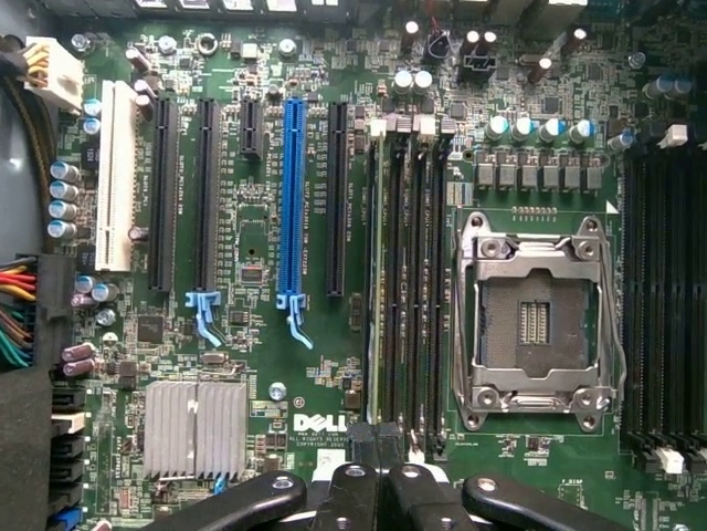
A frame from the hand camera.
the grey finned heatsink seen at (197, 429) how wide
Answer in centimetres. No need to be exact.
5 cm.

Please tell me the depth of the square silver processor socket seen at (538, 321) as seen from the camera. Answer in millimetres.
208 mm.

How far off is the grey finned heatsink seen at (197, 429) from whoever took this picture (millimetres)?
200 mm.

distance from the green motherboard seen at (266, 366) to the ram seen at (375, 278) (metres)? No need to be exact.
0.07 m.

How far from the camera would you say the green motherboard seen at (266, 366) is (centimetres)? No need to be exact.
21 cm.

